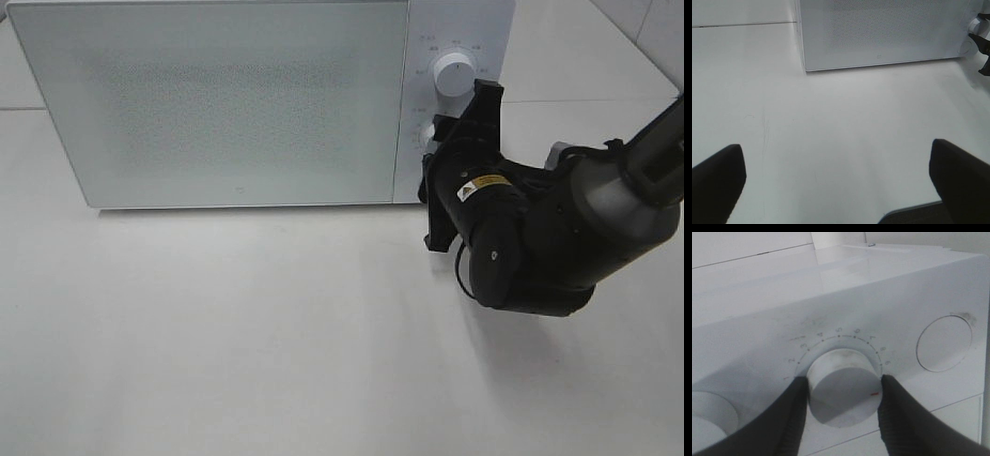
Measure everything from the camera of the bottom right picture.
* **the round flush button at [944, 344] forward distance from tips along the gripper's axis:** 0.02 meters
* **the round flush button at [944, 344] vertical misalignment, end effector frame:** up: 0.02 meters
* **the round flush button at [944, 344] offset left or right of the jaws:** right: 0.06 meters
